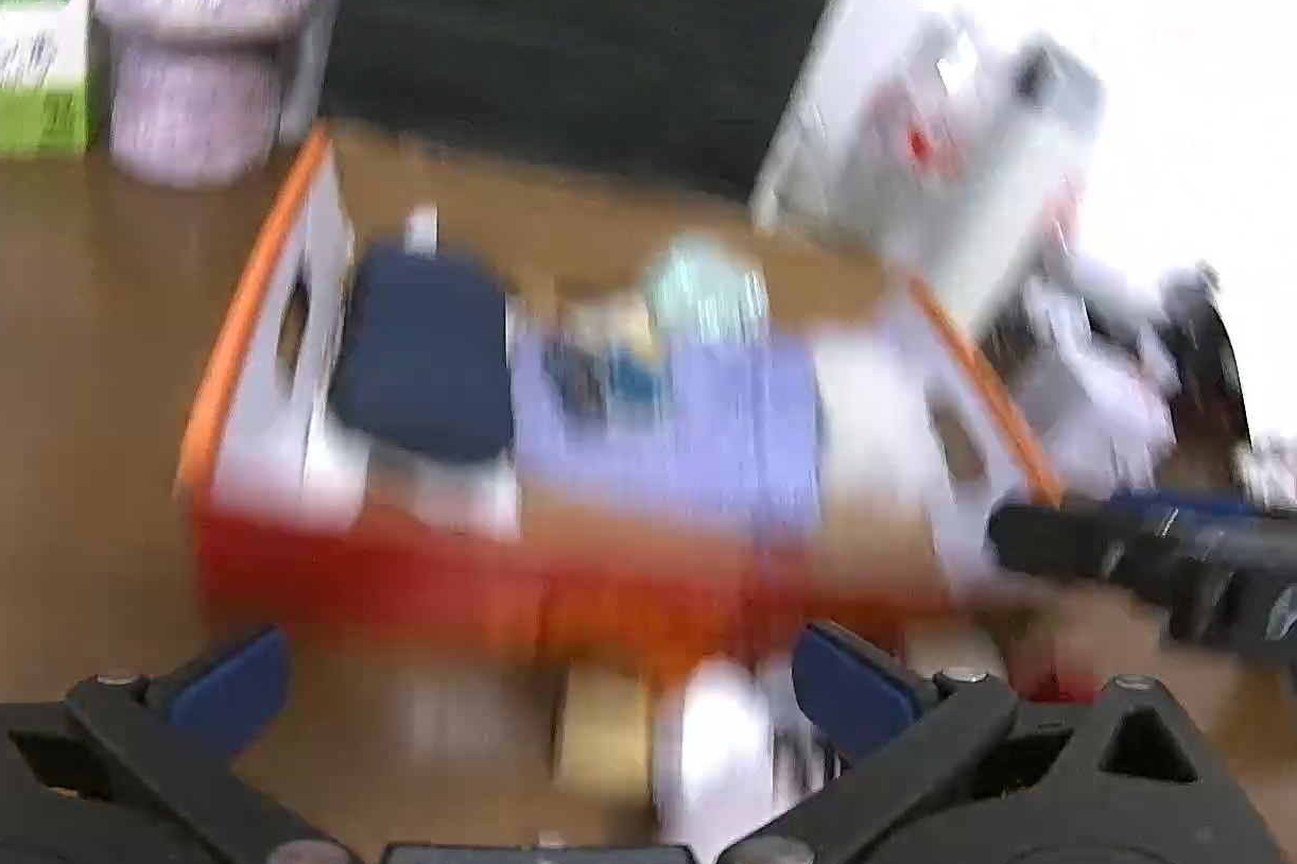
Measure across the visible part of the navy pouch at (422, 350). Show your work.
Real size ≈ 6.5 cm
Opposite edges: (341, 335), (511, 368)
Size in pixels = sqrt((511 - 341)^2 + (368 - 335)^2) = 173 px
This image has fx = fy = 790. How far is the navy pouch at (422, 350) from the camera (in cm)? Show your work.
Depth = focal length * real size / size in pixels = 790 * 6.5 / 173 = 29.7 cm
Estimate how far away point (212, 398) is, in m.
0.196
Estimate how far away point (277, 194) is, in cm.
41.2
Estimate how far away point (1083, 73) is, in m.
0.332
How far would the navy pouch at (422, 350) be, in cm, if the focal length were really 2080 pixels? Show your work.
Depth = focal length * real size / size in pixels = 2080 * 6.5 / 173 = 78.2 cm
